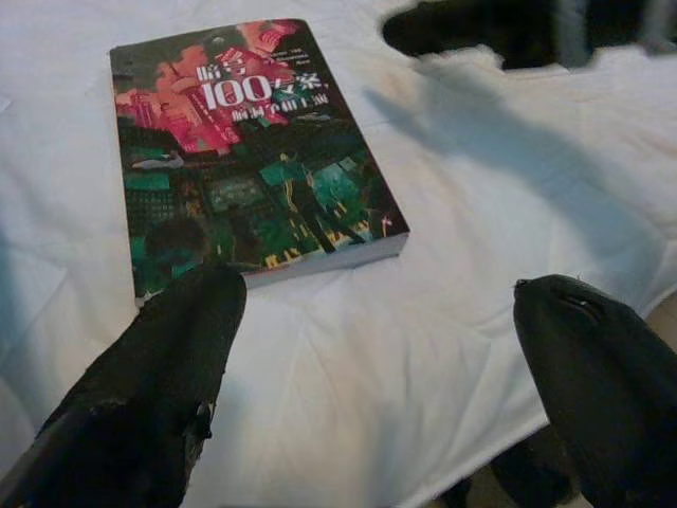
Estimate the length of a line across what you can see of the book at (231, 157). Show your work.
Real size ≈ 14.0 cm
Endpoints: (122, 176), (361, 135)
Size in the image = √((361 - 122)² + (176 - 135)²) = 242 px
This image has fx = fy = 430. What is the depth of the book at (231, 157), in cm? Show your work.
Distance = focal length × real size / size in the image = 430 × 14.0 / 242 = 24.9 cm
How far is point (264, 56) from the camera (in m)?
0.293
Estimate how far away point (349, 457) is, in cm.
20.5
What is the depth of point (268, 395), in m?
0.200
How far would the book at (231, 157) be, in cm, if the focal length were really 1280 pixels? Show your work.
Distance = focal length × real size / size in the image = 1280 × 14.0 / 242 = 74.0 cm
